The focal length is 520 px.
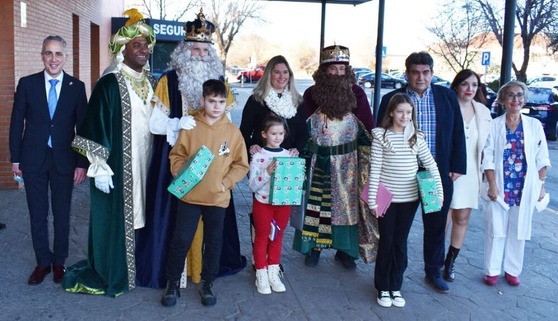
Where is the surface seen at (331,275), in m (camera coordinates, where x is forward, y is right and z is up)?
(4.45, 0.45, -0.98)

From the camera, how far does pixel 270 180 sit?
3.83 metres

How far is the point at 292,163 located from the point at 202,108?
30.0 inches

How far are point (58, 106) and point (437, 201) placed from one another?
2876 mm

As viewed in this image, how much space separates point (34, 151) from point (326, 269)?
2563 mm

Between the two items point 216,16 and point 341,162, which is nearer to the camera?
point 341,162

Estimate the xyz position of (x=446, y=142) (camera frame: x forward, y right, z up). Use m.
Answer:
(4.08, 1.32, 0.14)

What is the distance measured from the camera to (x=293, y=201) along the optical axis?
3852mm

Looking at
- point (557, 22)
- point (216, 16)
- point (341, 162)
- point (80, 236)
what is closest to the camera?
point (341, 162)

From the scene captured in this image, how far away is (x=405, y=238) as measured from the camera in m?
3.87

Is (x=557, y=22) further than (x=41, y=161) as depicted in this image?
Yes

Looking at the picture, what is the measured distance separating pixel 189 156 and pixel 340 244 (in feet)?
5.35

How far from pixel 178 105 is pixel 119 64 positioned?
1.69ft

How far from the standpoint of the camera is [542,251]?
532 cm

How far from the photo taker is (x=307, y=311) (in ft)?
12.2

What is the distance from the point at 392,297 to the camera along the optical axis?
154 inches

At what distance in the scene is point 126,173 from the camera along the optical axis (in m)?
3.80

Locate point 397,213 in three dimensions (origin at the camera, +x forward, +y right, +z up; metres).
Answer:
(3.85, 0.87, -0.39)

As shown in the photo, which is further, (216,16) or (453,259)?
(216,16)

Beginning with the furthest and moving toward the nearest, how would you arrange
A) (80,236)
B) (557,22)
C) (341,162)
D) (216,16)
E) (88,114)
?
(216,16) → (557,22) → (80,236) → (341,162) → (88,114)

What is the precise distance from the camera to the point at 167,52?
16500mm

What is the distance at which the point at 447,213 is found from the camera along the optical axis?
417 centimetres

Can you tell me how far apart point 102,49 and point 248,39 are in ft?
174
